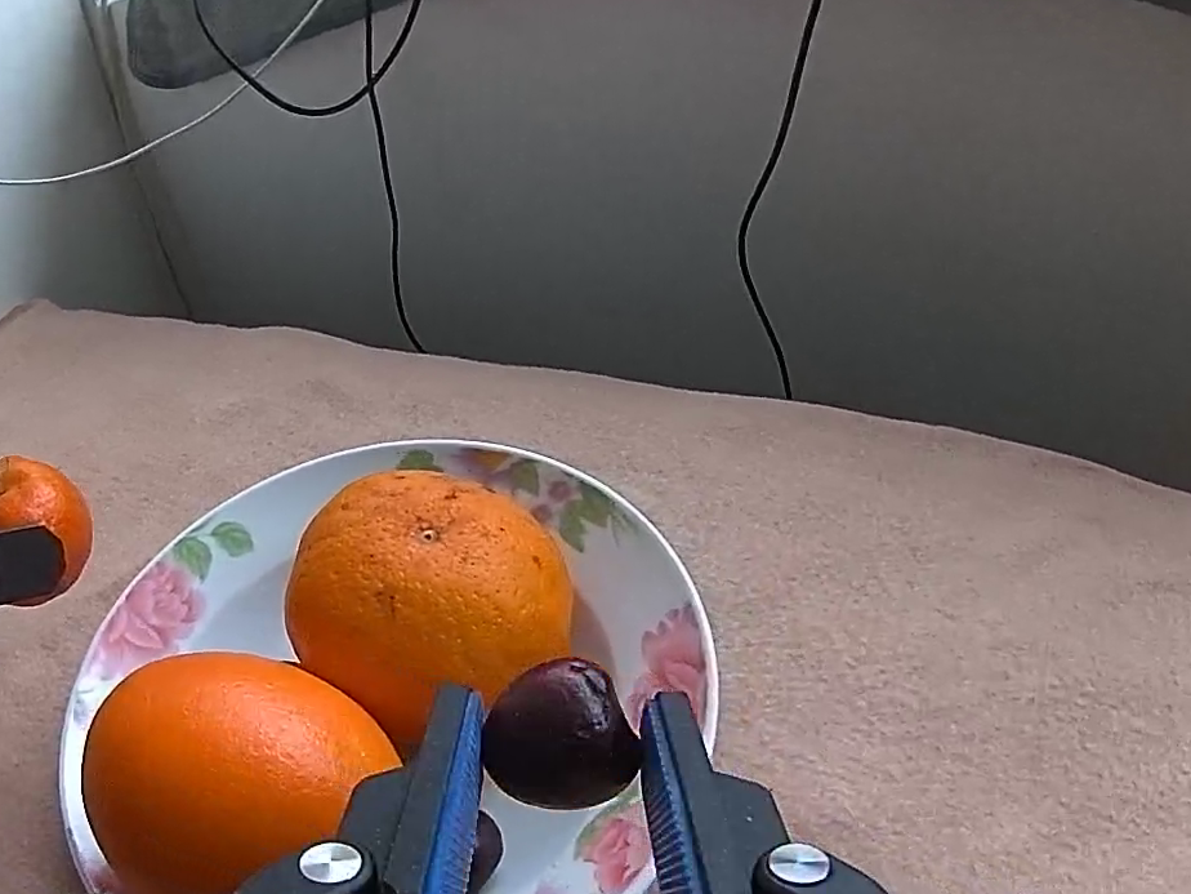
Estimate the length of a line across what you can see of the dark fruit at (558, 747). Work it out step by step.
Actual size ≈ 2.3 cm
Edges: (524, 672), (584, 806)
Apparent size = √((584 - 524)² + (806 - 672)²) = 147 px
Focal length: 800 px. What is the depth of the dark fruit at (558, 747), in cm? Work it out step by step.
Depth = focal length × actual size / apparent size = 800 × 2.3 / 147 = 12.5 cm
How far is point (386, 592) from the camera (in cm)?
17.4
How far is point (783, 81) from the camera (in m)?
0.33
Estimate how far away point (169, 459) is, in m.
0.32
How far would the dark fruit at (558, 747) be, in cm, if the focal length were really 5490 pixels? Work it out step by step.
Depth = focal length × actual size / apparent size = 5490 × 2.3 / 147 = 85.9 cm
